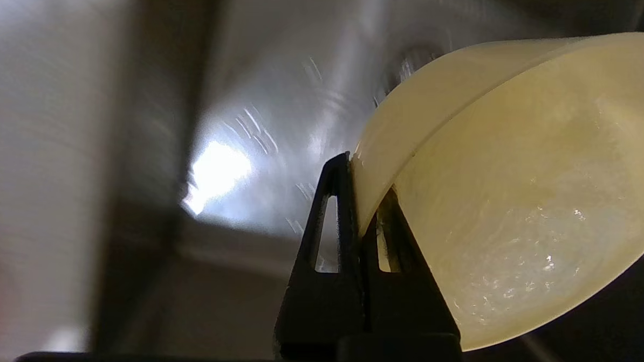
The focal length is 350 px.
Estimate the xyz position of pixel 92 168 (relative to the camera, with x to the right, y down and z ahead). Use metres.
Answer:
(-0.119, -0.007, 0.179)

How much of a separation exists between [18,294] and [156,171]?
0.14 meters

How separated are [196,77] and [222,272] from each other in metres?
0.23

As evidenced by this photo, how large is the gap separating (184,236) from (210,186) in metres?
0.07

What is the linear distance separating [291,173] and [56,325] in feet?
0.89

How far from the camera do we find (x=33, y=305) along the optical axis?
0.19 metres

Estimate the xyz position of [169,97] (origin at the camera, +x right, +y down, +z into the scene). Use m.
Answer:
(-0.129, -0.071, 0.295)

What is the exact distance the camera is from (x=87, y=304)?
20.1cm

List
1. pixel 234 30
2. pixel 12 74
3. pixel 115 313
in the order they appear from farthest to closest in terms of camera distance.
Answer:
pixel 234 30, pixel 115 313, pixel 12 74

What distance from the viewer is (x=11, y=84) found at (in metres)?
0.16

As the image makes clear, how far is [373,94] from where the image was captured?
413 millimetres

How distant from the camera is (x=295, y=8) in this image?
0.37m

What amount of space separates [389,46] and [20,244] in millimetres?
372

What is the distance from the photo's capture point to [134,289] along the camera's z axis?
0.33 meters

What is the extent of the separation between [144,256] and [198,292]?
0.243ft

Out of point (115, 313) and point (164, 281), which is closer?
point (115, 313)

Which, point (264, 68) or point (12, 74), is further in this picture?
point (264, 68)

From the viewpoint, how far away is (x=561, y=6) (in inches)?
16.13

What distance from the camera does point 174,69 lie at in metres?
0.29

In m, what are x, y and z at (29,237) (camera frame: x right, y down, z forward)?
(-0.149, 0.029, 0.174)

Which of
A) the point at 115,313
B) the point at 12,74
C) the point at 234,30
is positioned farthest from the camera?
the point at 234,30

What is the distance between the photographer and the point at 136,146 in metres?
0.24

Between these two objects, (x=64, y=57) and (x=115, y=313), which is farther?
(x=115, y=313)
